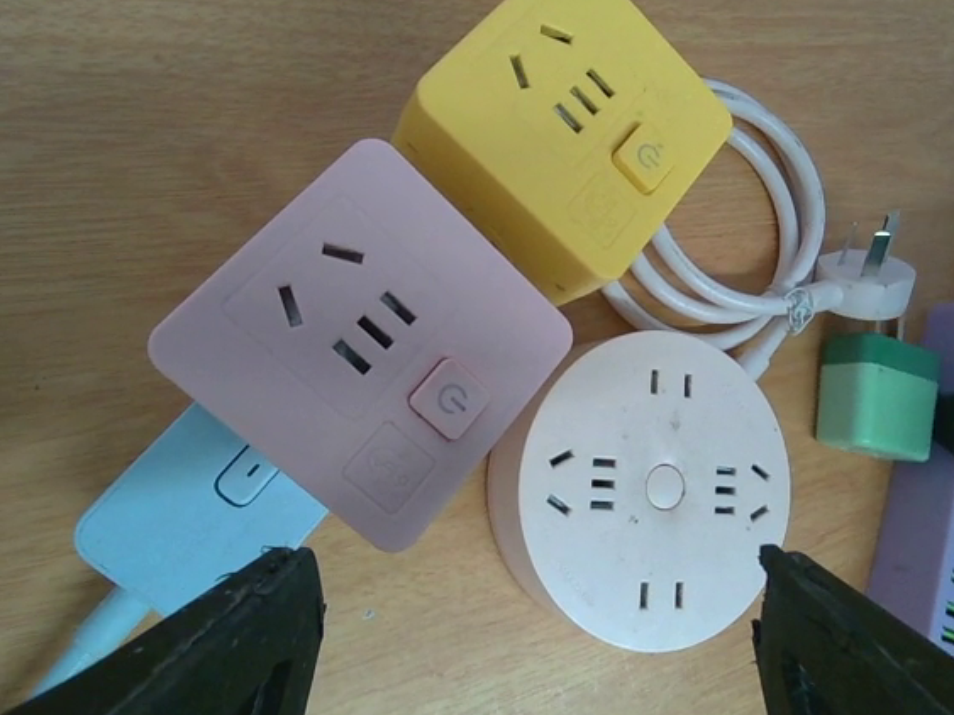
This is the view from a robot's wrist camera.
When the small white plug and the yellow cube socket @ x=565, y=127 are compared by distance to the fingertips, the closer is the yellow cube socket.
